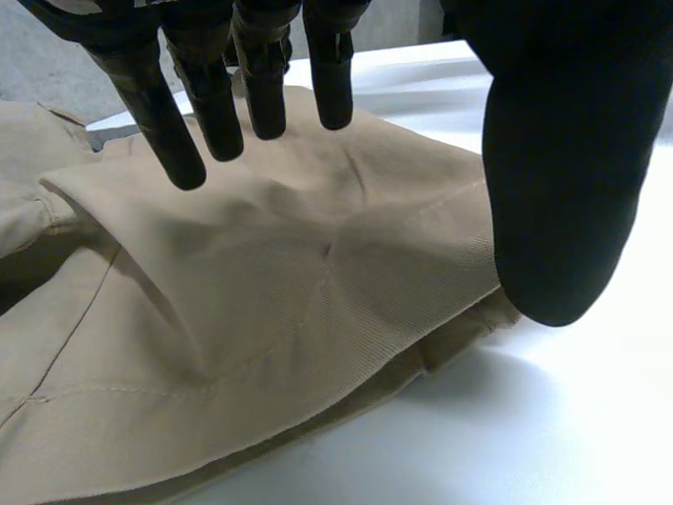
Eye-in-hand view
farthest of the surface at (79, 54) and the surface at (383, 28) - the surface at (383, 28)
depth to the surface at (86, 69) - 27.0 in
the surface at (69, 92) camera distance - 26.5 in
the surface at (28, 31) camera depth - 24.3 in
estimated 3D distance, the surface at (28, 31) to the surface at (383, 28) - 40.5 in
